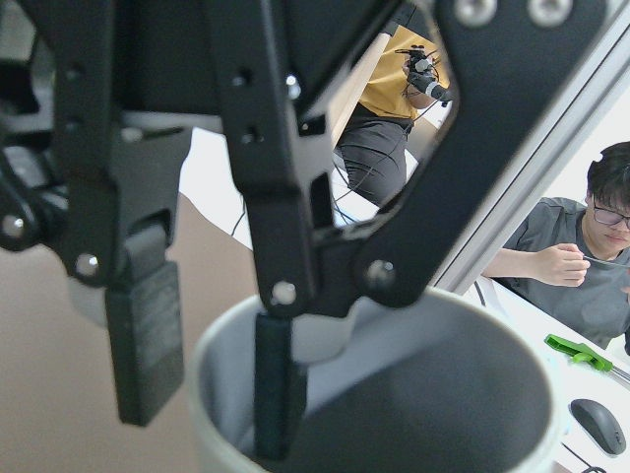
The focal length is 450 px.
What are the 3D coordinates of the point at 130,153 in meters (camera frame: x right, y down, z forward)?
(-0.042, -0.018, 0.102)

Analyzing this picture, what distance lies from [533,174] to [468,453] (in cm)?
36.9

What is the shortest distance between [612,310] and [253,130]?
4.368 feet

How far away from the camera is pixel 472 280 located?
49.0 cm

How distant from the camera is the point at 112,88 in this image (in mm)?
92

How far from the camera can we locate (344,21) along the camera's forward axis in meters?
0.082

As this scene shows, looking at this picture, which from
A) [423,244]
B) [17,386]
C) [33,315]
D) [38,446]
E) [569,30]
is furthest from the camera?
[33,315]

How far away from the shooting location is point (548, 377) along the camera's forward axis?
10.7 centimetres

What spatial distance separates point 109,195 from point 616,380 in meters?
1.233

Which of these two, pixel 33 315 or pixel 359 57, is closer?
pixel 359 57

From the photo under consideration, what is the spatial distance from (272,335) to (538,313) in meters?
1.212

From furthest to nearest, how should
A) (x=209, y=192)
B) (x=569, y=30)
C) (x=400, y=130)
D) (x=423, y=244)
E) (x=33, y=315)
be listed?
(x=400, y=130) > (x=209, y=192) > (x=33, y=315) > (x=423, y=244) > (x=569, y=30)

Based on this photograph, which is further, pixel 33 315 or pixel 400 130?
pixel 400 130

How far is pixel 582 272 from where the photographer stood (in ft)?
3.346

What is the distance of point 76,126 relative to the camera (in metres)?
0.095

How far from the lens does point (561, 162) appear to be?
1.398 ft

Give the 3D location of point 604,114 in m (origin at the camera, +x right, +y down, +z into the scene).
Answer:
(0.255, -0.106, 0.402)

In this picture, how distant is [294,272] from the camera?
9.9cm

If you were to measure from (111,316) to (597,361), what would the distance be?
1.178 meters

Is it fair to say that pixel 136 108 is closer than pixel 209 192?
Yes

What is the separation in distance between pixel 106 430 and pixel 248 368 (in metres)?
0.281

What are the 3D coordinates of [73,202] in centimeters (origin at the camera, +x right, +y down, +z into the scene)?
(-5.6, -0.7, 10.4)

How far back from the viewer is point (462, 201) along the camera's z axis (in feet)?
0.271
